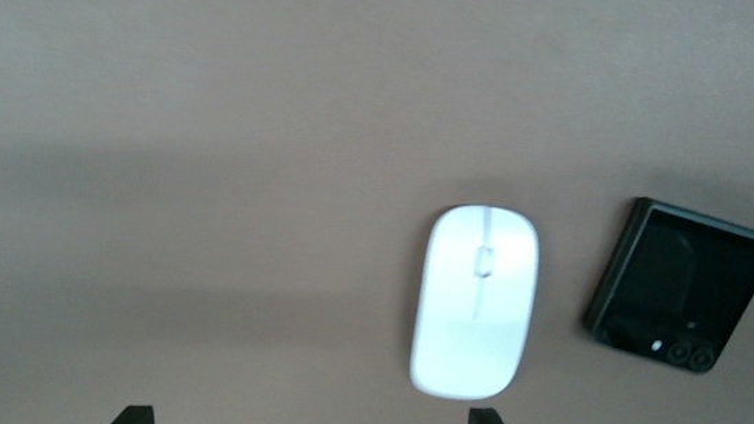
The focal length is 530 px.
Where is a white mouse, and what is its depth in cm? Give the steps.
Location: (482, 254)
Edge pixels: (461, 398), (490, 207)
Apparent size = √((490 − 461)² + (398 − 207)²) = 193 px
Physical size ≈ 10.7 cm
Depth = focal length × physical size ÷ apparent size = 530 × 10.7 ÷ 193 = 29.4 cm
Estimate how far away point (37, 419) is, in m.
0.33
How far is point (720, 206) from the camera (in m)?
0.28
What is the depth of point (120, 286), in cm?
30.7
